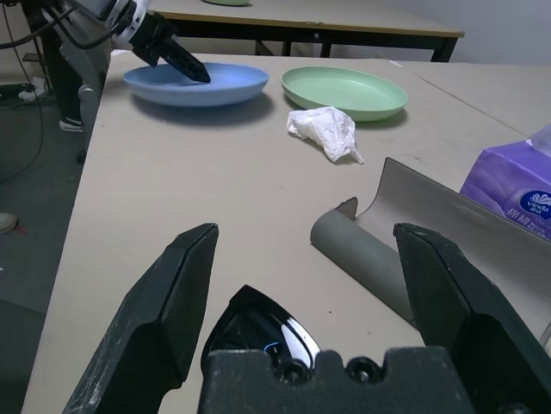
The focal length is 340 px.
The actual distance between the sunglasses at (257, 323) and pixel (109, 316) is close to 0.085 m.
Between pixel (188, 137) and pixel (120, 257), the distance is 0.186 m.
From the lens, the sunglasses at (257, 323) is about 0.191 m away.
